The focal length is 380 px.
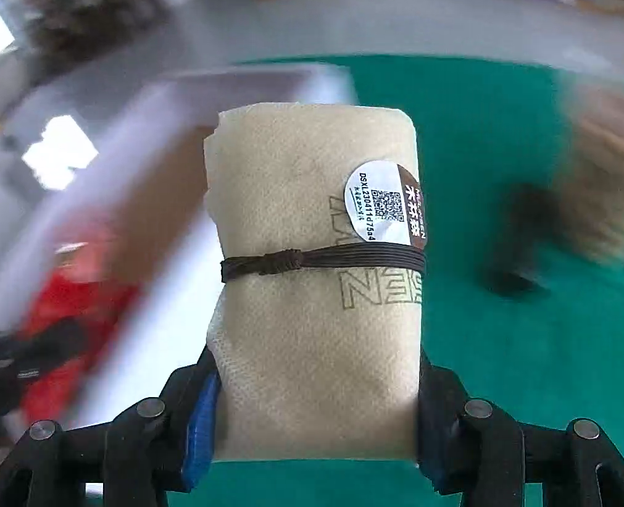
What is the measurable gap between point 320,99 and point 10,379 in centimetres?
34.5

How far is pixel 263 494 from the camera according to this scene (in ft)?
0.843

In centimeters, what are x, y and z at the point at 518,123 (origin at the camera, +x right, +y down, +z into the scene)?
(24.9, -15.4, 39.2)

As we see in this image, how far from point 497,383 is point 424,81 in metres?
0.413

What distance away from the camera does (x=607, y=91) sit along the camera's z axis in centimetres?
19.8

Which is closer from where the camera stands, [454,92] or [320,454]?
[320,454]

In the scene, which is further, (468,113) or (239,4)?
(239,4)

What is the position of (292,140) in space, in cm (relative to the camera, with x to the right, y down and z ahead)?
(-0.6, -3.2, 10.6)

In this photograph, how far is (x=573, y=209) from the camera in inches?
10.75

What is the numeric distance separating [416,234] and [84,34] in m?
4.774

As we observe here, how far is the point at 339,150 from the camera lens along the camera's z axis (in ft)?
0.342

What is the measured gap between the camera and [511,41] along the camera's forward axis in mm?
1414

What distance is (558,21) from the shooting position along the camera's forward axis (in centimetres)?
140.4

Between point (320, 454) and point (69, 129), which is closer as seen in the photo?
point (320, 454)

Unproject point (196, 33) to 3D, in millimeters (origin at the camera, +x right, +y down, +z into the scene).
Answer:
(-911, -1716, 2548)

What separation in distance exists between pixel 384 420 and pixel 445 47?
1.846m

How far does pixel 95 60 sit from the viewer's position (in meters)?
3.259

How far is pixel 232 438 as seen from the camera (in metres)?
0.091

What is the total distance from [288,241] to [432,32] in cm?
196.7

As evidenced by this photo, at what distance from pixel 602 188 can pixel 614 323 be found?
4.44 inches

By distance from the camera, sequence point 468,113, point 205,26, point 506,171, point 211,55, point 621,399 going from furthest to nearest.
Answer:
point 205,26 > point 211,55 > point 468,113 > point 506,171 > point 621,399

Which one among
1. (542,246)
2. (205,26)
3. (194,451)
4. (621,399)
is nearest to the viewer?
(194,451)

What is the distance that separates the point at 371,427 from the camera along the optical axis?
0.279ft
